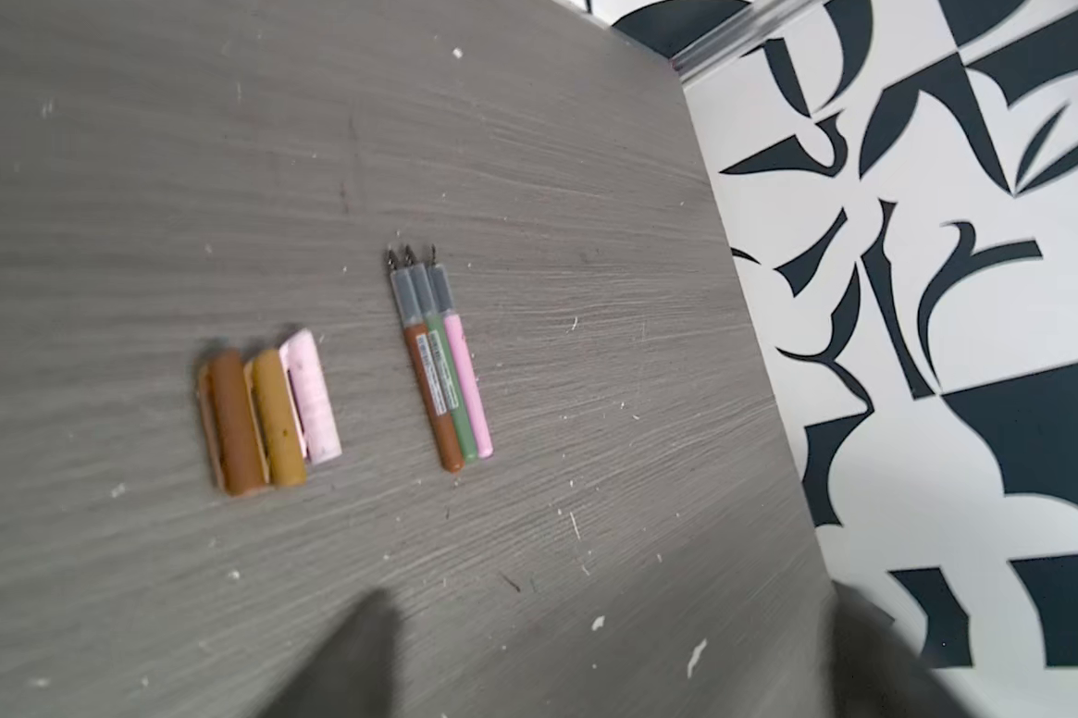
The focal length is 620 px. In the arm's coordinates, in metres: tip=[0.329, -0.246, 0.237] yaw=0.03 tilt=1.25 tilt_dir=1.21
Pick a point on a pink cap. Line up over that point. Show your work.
Pink cap: at (303, 365)
Going straight down, the gripper lands at: (104, 693)
Error right in the picture ≈ 0.028 m
Error up in the picture ≈ 0.122 m
Picture right, in the arm's axes = (cos(yaw), sin(yaw)) = (cos(0.03), sin(0.03)) = (1.000, 0.030)
Picture up, in the arm's axes = (-sin(yaw), cos(yaw)) = (-0.030, 1.000)
Move = error right * picture right + error up * picture up = 0.028 * (1.000, 0.030) + 0.122 * (-0.030, 1.000) = (0.024, 0.123) m
New position = tip + move = (0.329, -0.246) + (0.024, 0.123) = (0.353, -0.123) m
Length of the move = sqrt(0.024^2 + 0.123^2) = 0.125 m
Lined up already (within 0.02 m)? 0.125 >= 0.02, so no
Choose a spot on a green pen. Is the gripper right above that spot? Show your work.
Green pen: at (420, 277)
Going straight down, the gripper lands at: (104, 693)
Error right in the picture ≈ 0.079 m
Error up in the picture ≈ 0.196 m
Picture right, in the arm's axes = (cos(yaw), sin(yaw)) = (cos(0.03), sin(0.03)) = (1.000, 0.030)
Picture up, in the arm's axes = (-sin(yaw), cos(yaw)) = (-0.030, 1.000)
Move = error right * picture right + error up * picture up = 0.079 * (1.000, 0.030) + 0.196 * (-0.030, 1.000) = (0.073, 0.198) m
New position = tip + move = (0.329, -0.246) + (0.073, 0.198) = (0.402, -0.048) m
Length of the move = sqrt(0.073^2 + 0.198^2) = 0.211 m
Lined up (within 0.02 m)? 0.211 >= 0.02, so no
